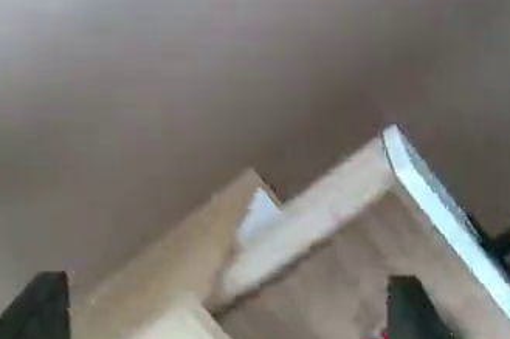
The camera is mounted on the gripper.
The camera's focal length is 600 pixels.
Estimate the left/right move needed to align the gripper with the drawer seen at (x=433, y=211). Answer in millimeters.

86mm right, roughly.

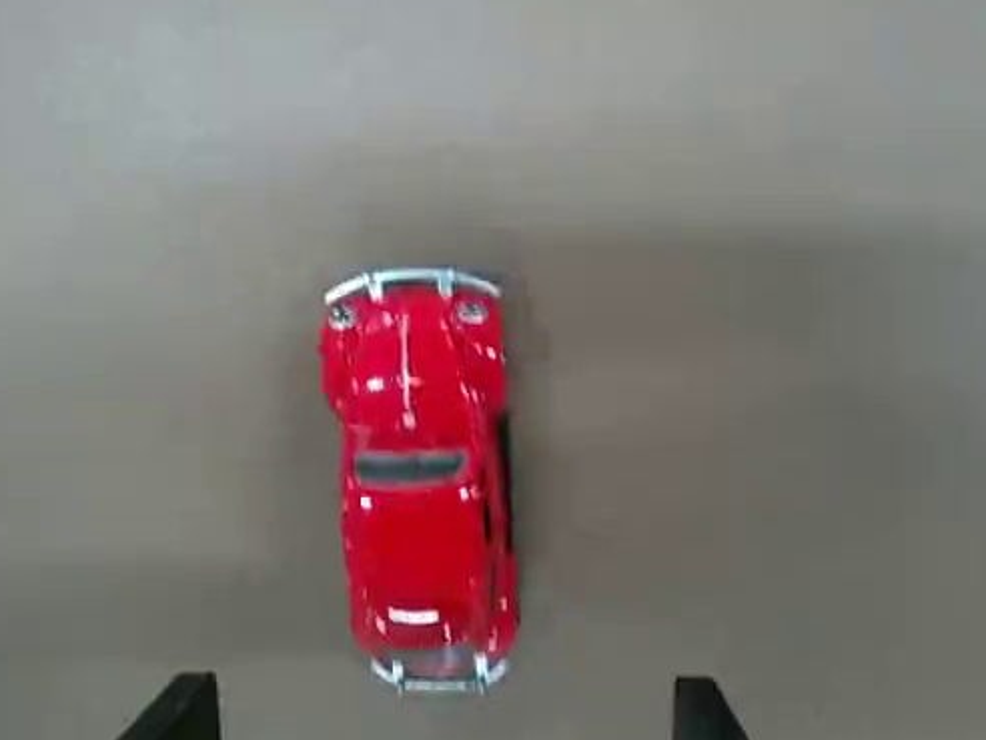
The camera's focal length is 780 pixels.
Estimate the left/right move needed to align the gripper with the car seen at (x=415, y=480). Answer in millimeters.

10mm left, roughly.

